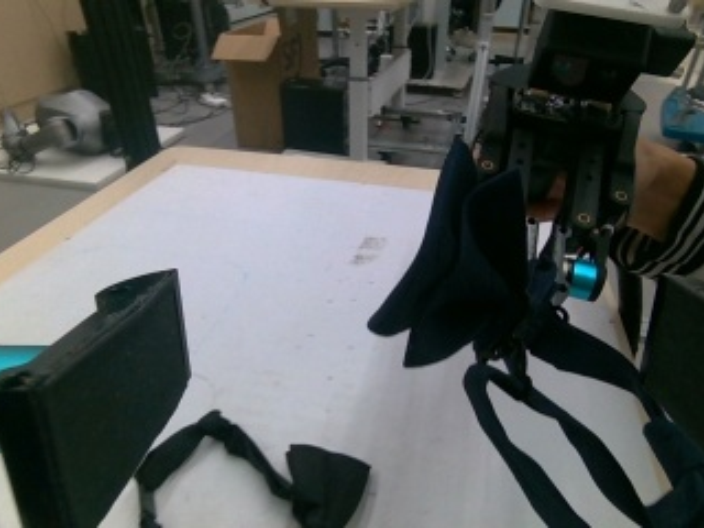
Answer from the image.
Measured from the camera, the spot at pixel (423, 441) sits behind the spot at pixel (443, 232) by 0.184 m.
The camera's distance to the spot at pixel (295, 29) comes out to 2.231 m.
The spot at pixel (388, 205) is at a depth of 0.532 m.
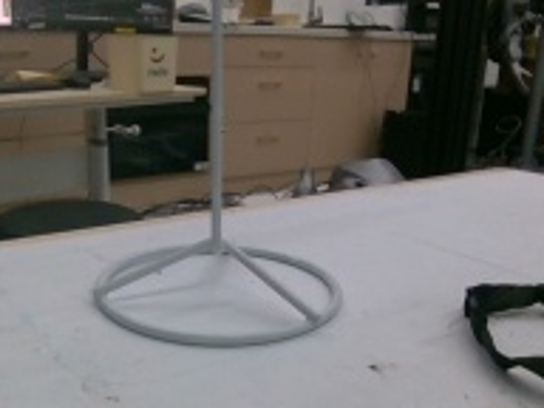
Measured from the camera, the spot at pixel (245, 26) sits behind the spot at pixel (505, 386) by 2.734 m.
The camera's distance to the spot at pixel (21, 389) comes out to 0.236 m.
The spot at pixel (403, 398) is at a depth of 0.251 m.
